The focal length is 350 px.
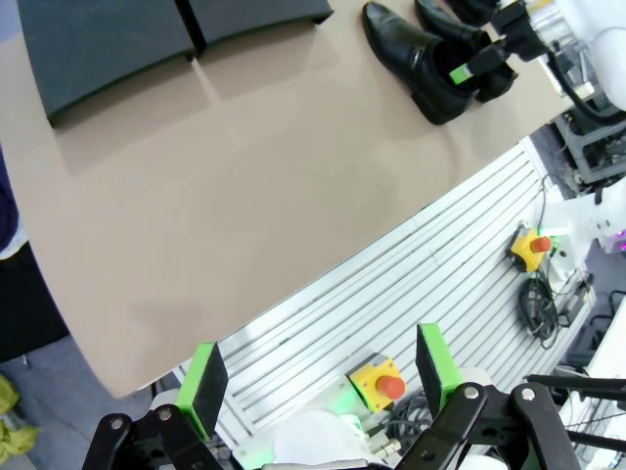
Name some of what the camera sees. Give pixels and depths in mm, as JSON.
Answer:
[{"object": "black stand", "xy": [166, 29], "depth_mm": 379}, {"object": "red button", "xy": [395, 389], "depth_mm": 528}]

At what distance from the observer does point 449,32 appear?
590mm

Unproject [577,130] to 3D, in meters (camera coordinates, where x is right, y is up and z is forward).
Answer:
(1.929, 0.807, 2.020)

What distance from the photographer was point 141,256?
40.3cm

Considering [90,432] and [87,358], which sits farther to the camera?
[90,432]

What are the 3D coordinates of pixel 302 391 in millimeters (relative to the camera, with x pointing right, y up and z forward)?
(-22, -262, 582)

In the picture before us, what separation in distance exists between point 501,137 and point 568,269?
44.5 centimetres

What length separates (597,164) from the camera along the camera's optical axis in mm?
2054

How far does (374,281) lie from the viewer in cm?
65.5

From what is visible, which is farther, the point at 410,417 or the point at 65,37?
the point at 410,417

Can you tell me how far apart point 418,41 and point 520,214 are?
21.39 inches

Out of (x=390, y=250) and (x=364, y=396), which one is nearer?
(x=364, y=396)

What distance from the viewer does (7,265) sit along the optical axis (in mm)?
698

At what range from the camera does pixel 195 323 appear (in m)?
0.41

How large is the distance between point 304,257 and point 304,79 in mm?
273

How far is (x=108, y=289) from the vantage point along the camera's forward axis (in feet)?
1.26

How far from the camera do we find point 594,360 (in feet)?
2.39

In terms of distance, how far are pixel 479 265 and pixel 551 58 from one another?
483mm
